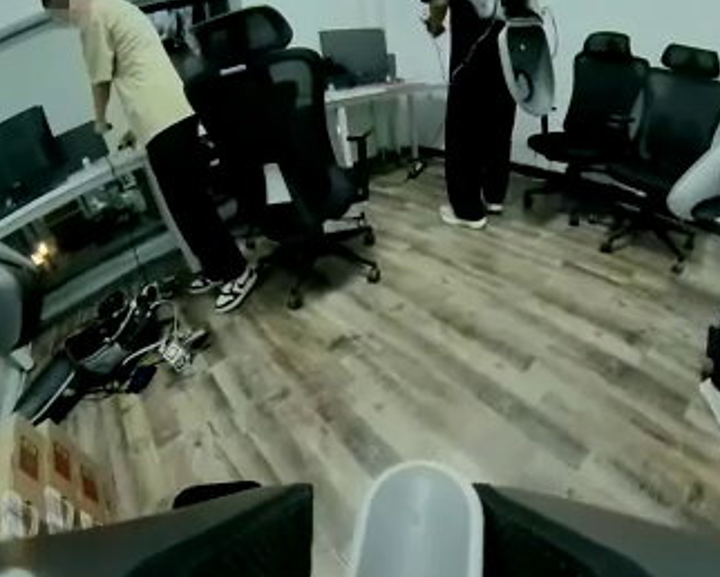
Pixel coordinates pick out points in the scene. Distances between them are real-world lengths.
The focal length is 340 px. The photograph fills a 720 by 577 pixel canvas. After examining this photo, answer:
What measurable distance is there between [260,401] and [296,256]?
963 mm

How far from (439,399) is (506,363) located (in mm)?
289

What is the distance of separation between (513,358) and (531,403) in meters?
0.20

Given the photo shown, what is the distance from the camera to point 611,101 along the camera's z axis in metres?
1.73

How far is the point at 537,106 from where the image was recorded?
59.13 inches

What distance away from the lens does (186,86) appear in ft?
3.50

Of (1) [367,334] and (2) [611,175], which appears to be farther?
(2) [611,175]

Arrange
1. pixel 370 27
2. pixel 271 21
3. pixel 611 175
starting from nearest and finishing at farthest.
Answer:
pixel 271 21, pixel 611 175, pixel 370 27

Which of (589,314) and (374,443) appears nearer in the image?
(374,443)

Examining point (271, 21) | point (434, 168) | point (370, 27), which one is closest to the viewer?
point (271, 21)

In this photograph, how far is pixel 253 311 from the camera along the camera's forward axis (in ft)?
5.21

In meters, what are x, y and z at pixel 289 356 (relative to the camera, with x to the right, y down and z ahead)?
(-0.278, 0.265, 1.302)

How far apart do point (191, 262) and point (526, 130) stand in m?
2.69

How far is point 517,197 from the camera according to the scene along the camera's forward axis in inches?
90.35

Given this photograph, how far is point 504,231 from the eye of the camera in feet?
6.26

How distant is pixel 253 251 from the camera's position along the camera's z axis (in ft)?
7.04

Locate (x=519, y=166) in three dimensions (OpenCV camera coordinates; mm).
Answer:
(1359, -1079, 2699)

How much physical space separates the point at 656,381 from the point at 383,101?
3.09 meters

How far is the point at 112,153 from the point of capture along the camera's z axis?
6.740 ft

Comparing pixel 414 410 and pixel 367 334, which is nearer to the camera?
pixel 414 410

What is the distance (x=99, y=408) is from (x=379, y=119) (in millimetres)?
3098

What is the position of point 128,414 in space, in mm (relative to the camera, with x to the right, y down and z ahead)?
(-934, 481, 1168)

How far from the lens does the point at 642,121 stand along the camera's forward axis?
62.70 inches
